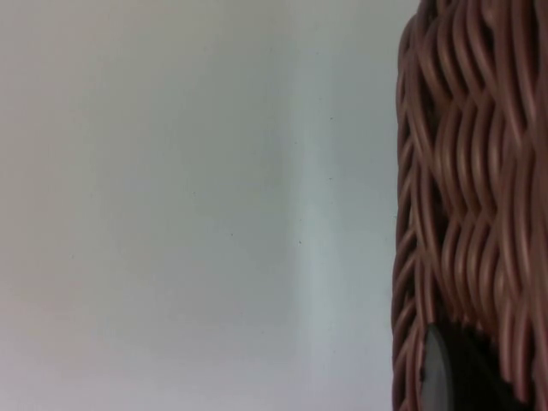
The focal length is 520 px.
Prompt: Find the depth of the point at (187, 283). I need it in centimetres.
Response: 37.2

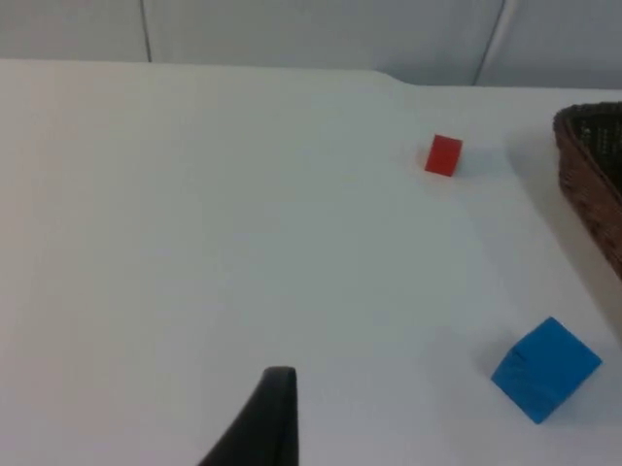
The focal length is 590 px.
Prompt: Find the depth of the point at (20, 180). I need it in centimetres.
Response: 55.8

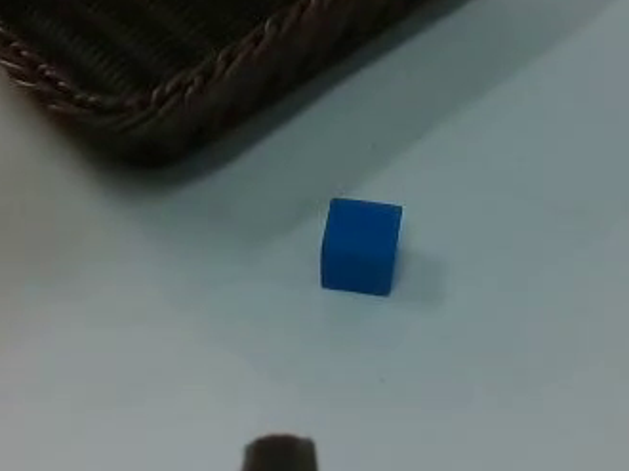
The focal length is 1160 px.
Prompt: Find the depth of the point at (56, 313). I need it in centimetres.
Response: 47.0

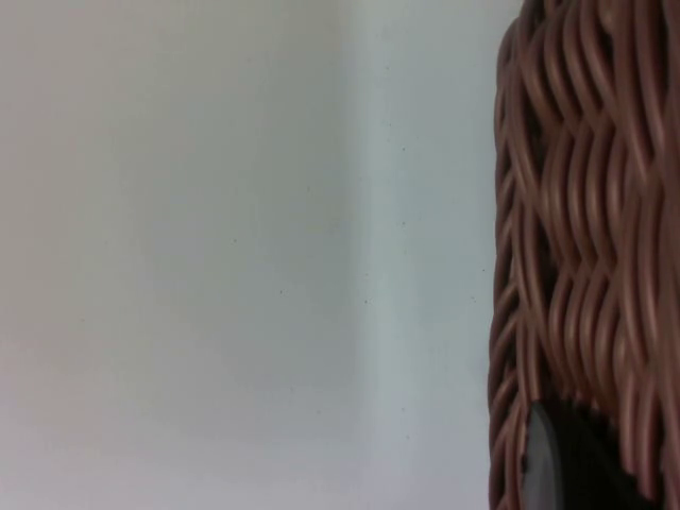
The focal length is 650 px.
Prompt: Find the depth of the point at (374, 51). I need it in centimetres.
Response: 41.4

